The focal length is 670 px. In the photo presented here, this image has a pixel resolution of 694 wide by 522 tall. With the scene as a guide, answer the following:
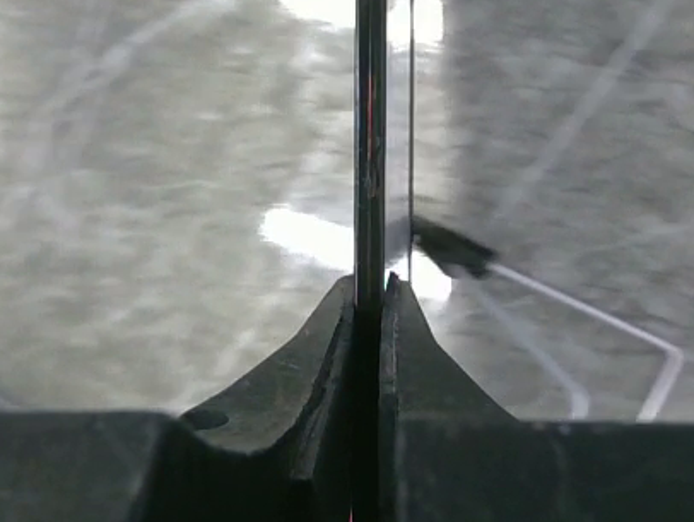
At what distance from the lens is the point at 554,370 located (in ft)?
1.159

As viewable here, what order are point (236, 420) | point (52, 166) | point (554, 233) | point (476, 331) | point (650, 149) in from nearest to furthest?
point (236, 420)
point (650, 149)
point (554, 233)
point (476, 331)
point (52, 166)

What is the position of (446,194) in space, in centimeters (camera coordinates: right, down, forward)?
(5.4, -3.6, 36.0)

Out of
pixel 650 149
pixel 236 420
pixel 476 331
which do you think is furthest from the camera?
pixel 476 331

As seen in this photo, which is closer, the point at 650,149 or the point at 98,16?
the point at 650,149

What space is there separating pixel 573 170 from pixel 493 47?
76mm

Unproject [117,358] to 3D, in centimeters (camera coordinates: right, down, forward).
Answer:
(-15.7, 6.6, 47.8)

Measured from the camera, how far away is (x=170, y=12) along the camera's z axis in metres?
0.410

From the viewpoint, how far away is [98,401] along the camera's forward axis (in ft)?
1.618

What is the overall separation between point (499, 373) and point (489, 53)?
6.73 inches

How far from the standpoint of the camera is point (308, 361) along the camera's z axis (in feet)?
0.320

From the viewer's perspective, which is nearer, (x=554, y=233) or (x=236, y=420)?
(x=236, y=420)

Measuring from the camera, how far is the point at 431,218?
366 mm

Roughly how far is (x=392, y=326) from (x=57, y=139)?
41.7cm

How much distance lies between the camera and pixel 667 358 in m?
0.328

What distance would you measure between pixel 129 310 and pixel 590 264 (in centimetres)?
30.1

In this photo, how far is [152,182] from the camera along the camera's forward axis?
1.437 feet

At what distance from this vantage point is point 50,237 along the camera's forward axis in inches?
19.04

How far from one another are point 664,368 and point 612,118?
12.8 cm

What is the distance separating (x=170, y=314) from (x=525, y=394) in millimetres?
233

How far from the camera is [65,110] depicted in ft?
1.500

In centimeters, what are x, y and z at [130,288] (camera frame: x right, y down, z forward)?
(-14.4, 1.7, 46.1)

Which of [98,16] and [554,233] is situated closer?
[554,233]
